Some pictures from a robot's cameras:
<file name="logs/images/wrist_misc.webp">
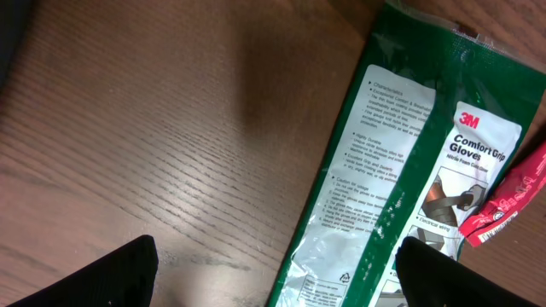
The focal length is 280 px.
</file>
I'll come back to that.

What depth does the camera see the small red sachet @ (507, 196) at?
0.203 m
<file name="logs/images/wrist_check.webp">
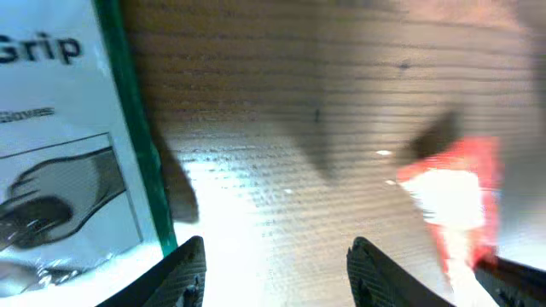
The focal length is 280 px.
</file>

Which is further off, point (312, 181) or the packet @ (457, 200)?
the packet @ (457, 200)
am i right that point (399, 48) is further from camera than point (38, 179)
yes
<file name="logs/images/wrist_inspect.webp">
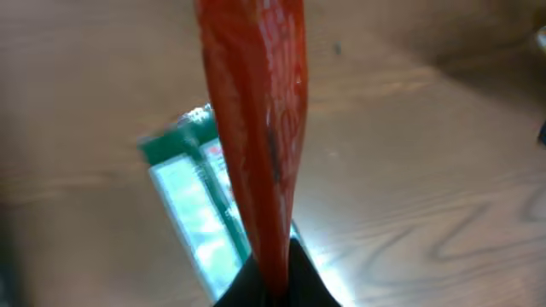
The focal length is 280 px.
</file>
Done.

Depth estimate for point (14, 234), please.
0.348 m
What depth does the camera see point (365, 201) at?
0.367 m
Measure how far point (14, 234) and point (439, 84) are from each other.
0.587 m
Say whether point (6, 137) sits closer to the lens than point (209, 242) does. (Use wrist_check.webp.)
yes
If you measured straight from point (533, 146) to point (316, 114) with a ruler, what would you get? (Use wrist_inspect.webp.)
0.304 m
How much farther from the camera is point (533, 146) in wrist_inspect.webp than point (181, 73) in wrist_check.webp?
0.297 m
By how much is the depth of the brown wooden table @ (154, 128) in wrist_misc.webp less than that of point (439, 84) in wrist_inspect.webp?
0.177 m
